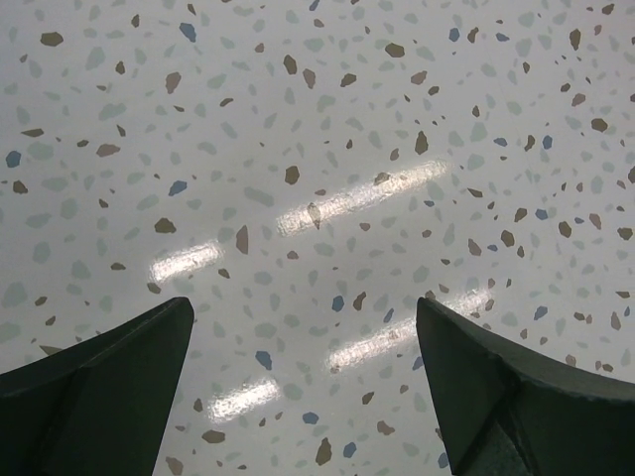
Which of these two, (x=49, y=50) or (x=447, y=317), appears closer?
(x=447, y=317)

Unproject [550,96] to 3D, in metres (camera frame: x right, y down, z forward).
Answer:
(0.255, -0.163, 0.431)

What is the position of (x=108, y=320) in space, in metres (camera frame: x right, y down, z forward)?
(-0.198, 0.073, 0.353)

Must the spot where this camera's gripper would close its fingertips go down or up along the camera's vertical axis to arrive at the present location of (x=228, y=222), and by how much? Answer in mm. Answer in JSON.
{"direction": "up", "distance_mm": 42}

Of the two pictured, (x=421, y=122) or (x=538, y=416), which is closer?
(x=538, y=416)

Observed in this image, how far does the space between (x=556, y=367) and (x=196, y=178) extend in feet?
1.138

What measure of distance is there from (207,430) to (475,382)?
33.8 centimetres

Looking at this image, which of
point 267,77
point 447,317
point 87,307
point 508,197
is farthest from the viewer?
point 508,197

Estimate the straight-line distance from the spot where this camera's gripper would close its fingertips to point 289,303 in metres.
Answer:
0.234

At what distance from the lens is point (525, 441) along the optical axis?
7.1 centimetres

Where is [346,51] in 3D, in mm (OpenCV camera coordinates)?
(24, -197, 398)

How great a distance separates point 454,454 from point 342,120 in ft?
1.118

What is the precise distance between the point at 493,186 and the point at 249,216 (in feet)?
0.856

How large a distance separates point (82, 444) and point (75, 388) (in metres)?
0.013

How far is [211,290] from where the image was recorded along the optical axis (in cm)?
36.8

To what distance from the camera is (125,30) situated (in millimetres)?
366

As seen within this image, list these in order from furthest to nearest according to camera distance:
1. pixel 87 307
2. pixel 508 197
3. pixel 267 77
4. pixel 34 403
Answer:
pixel 508 197 → pixel 267 77 → pixel 87 307 → pixel 34 403

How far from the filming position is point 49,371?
7.9 cm

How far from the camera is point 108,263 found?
35.5 centimetres

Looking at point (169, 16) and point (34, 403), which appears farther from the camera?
point (169, 16)

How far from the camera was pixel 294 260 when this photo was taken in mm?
380

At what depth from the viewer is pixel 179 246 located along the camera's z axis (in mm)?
365

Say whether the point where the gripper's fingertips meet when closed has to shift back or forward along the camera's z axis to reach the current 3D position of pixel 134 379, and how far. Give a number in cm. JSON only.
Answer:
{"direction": "back", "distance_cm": 4.7}

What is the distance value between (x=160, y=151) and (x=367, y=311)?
25.5cm

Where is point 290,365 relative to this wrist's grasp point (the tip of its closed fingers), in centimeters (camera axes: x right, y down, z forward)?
(-2.5, 9.6, 22.7)

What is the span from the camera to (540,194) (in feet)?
1.390

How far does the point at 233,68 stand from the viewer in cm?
38.0
